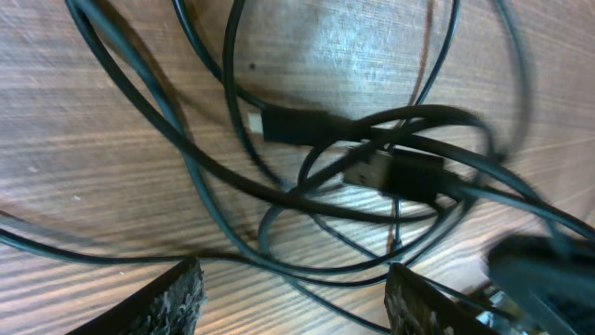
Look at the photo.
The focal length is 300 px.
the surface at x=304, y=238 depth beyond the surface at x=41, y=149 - 8.4 centimetres
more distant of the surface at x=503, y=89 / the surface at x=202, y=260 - the surface at x=503, y=89
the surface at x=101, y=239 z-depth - 11.2 centimetres
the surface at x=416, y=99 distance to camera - 17.3 centimetres
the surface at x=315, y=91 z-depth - 13.3 centimetres
